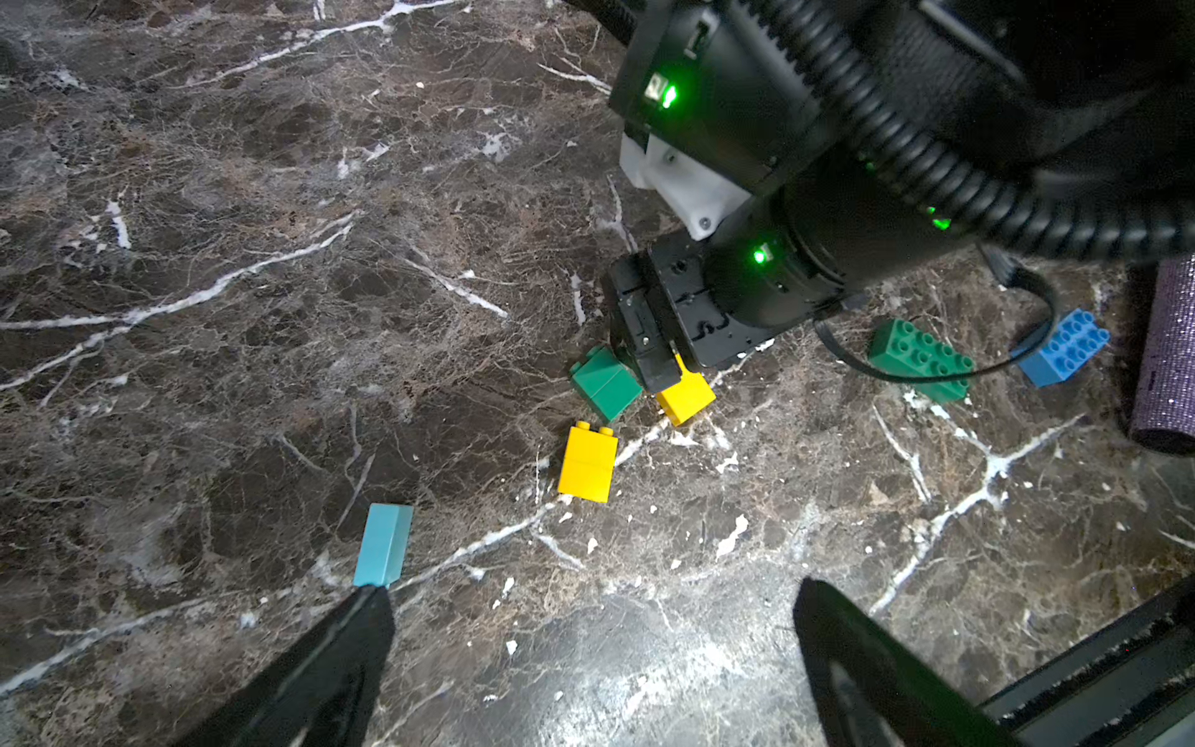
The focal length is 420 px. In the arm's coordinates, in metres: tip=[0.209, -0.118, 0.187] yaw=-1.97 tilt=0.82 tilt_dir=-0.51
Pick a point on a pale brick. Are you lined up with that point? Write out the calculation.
Pale brick: pixel (384, 543)
Where the gripper would land if lowered straight down: (553, 550)
Error right in the image ≈ -0.090 m
Error up in the image ≈ 0.005 m
Image right, in the arm's axes = (cos(yaw), sin(yaw)) = (cos(-1.97), sin(-1.97)) = (-0.389, -0.921)
Image up, in the arm's axes = (-sin(yaw), cos(yaw)) = (0.921, -0.389)
Move = error right · image right + error up · image up = -0.090 · (-0.389, -0.921) + 0.005 · (0.921, -0.389) = (0.040, 0.081) m
Goal = tip + move = (0.209, -0.118) + (0.040, 0.081) = (0.249, -0.037) m
Distance to move = √(0.040² + 0.081²) = 0.090 m
Lined up (within 0.02 m)? 0.090 ≥ 0.02, so no
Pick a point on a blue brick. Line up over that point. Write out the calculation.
Blue brick: pixel (1063, 347)
Where the gripper would land if lowered straight down: (553, 550)
Error right in the image ≈ 0.396 m
Error up in the image ≈ 0.137 m
Image right, in the arm's axes = (cos(yaw), sin(yaw)) = (cos(-1.97), sin(-1.97)) = (-0.389, -0.921)
Image up, in the arm's axes = (-sin(yaw), cos(yaw)) = (0.921, -0.389)
Move = error right · image right + error up · image up = 0.396 · (-0.389, -0.921) + 0.137 · (0.921, -0.389) = (-0.028, -0.418) m
Goal = tip + move = (0.209, -0.118) + (-0.028, -0.418) = (0.181, -0.536) m
Distance to move = √((-0.028)² + (-0.418)²) = 0.419 m
Lined up to begin with (within 0.02 m)? 0.419 ≥ 0.02, so no
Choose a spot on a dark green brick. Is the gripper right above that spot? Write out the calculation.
Dark green brick: pixel (918, 352)
Where the gripper would land if lowered straight down: (553, 550)
Error right in the image ≈ 0.265 m
Error up in the image ≈ 0.126 m
Image right, in the arm's axes = (cos(yaw), sin(yaw)) = (cos(-1.97), sin(-1.97)) = (-0.389, -0.921)
Image up, in the arm's axes = (-sin(yaw), cos(yaw)) = (0.921, -0.389)
Move = error right · image right + error up · image up = 0.265 · (-0.389, -0.921) + 0.126 · (0.921, -0.389) = (0.013, -0.293) m
Goal = tip + move = (0.209, -0.118) + (0.013, -0.293) = (0.222, -0.411) m
Distance to move = √(0.013² + (-0.293)²) = 0.293 m
Lined up (within 0.02 m)? 0.293 ≥ 0.02, so no
